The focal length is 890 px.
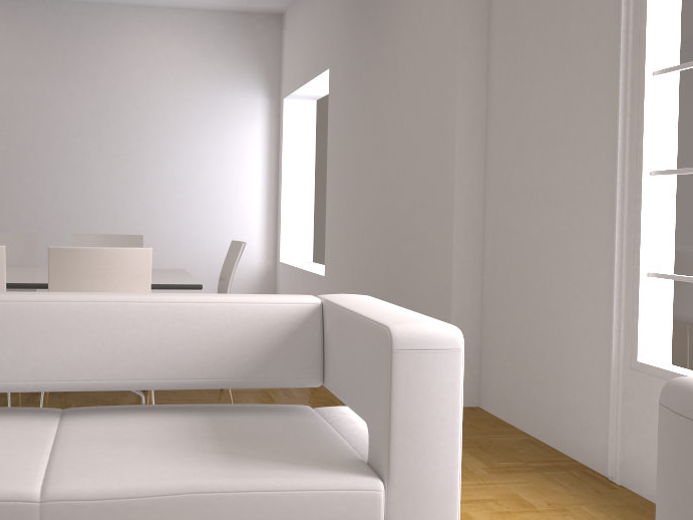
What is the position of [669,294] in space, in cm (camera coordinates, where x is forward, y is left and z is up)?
(359, -127, -13)

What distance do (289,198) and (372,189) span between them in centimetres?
385

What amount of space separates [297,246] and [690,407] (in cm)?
920

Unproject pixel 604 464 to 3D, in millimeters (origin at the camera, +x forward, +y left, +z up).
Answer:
(3958, -1109, -879)

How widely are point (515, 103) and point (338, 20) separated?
349 centimetres

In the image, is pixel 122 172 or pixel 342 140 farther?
pixel 122 172

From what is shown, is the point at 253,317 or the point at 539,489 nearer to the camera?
the point at 253,317

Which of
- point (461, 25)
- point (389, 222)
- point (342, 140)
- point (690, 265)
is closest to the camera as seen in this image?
point (690, 265)

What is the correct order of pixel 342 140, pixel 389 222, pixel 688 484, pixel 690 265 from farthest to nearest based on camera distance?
pixel 342 140 > pixel 389 222 > pixel 690 265 > pixel 688 484

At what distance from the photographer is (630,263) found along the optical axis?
376 cm

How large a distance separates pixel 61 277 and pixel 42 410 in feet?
5.29

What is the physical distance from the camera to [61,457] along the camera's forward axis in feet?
6.76

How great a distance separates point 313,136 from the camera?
10569mm

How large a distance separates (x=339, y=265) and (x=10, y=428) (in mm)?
5550

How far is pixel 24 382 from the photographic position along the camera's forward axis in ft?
7.88

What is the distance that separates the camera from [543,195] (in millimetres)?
4504

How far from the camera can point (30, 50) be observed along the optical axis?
32.5 ft

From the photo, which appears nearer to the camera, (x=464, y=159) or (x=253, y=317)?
(x=253, y=317)

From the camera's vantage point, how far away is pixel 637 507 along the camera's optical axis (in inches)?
140

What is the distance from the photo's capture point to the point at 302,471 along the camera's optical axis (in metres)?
2.04

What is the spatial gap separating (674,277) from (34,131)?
26.9 ft

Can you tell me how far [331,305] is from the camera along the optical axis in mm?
2555

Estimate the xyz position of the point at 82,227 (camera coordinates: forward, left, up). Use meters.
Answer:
(10.17, 3.07, 0.38)
